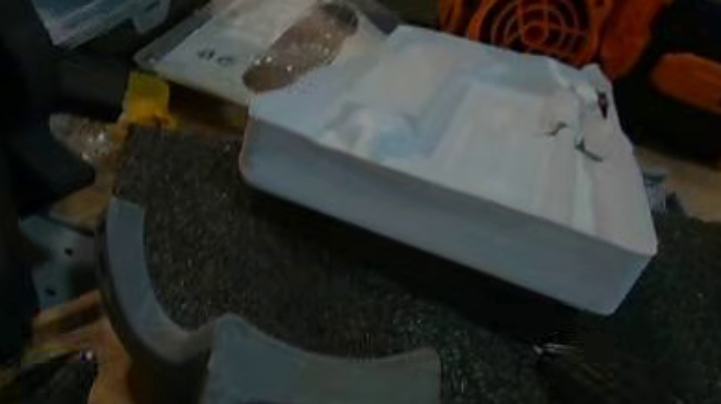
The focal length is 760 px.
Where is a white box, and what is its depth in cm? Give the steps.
Position in the image: (462, 162)
Edge pixels: (297, 81), (649, 210)
Size in the image = sqrt((649 - 297)^2 + (210 - 81)^2) = 375 px
Actual size: about 10.2 cm
Depth = focal length * actual size / size in the image = 760 * 10.2 / 375 = 20.7 cm
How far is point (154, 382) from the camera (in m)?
0.160
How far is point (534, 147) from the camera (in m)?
0.223
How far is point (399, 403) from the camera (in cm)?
12.9
